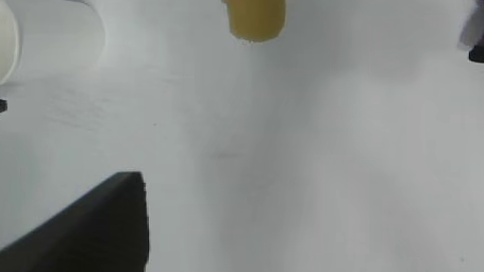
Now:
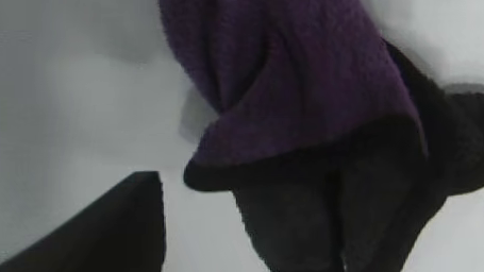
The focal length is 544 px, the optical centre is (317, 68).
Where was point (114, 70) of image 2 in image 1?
[419, 0]
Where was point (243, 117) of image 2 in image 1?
out of view
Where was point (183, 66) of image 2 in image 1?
out of view
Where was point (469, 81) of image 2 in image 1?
out of view
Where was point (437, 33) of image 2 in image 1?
out of view
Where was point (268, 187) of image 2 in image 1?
out of view
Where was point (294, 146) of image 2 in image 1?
out of view
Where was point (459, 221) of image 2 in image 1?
out of view
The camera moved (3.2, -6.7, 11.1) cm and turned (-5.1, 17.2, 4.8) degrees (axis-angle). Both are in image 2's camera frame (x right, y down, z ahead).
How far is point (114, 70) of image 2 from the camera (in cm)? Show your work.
Same point in image 1: (419, 0)
Lens distortion: small
With the camera's turn undone = (419, 0) rotated by (5.1, -17.2, -4.8) degrees = (246, -51)
Shift in x = 246 - 114 = 132 px
Pixels from centre = 246 - 317 = -71 px
Depth = (focal length × move right - pixels from centre × move ahead) / shift = (544 × 3.2 - (-71) × 11.1) / 132 = (1740.8 - (-788.1)) / 132 = 2528.9 / 132 = 19.2 cm
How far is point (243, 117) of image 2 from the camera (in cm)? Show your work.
Same point in image 1: out of view, so can't triangulate
Depth by eye ≈ 15.9 cm
